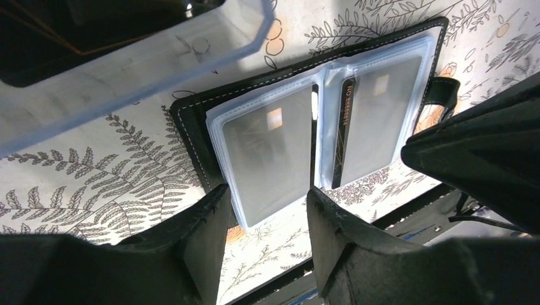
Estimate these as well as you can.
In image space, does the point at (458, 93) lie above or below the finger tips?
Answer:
Above.
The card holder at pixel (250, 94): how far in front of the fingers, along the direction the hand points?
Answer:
Roughly 22 mm.
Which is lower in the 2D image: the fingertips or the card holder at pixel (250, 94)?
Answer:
The fingertips.
